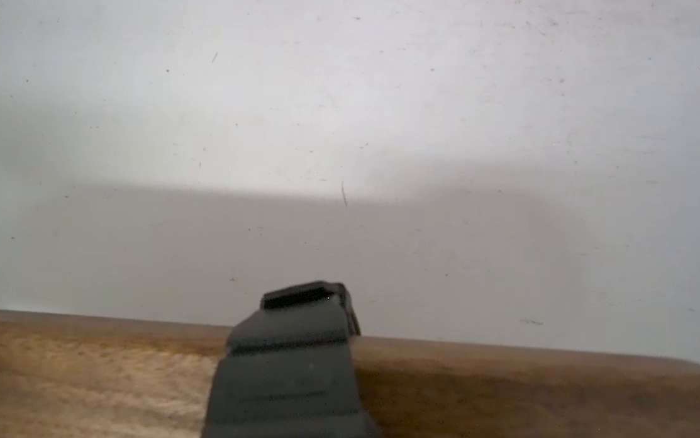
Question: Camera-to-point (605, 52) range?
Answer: ~21.7 cm

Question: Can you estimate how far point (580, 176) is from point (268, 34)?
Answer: ~16.6 cm

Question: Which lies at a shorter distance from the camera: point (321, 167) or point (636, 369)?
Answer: point (636, 369)

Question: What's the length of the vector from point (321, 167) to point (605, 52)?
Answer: ~14.0 cm

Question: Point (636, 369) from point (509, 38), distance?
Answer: ~16.9 cm

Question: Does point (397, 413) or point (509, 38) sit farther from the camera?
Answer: point (509, 38)

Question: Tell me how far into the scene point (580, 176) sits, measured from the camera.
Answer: ~19.9 cm

